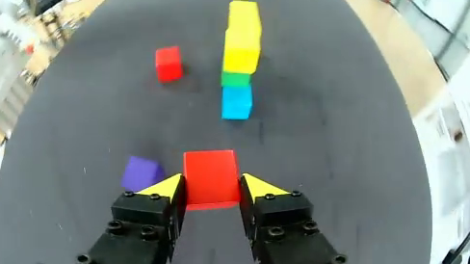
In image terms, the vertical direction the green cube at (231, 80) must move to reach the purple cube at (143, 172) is down.
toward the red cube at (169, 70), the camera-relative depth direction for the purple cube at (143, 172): farther
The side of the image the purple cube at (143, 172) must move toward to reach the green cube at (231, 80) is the right.
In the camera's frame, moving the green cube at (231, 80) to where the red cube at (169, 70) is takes 0.077 m left, 0.017 m up and 0.038 m forward.
